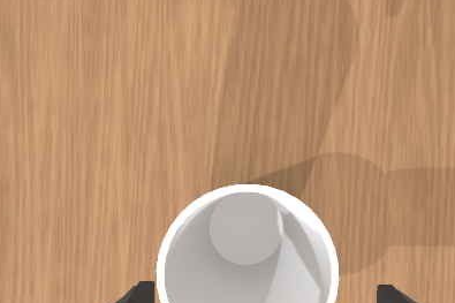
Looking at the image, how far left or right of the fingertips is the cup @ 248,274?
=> left: 0.4 centimeters
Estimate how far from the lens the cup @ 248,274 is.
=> 21.8 centimeters
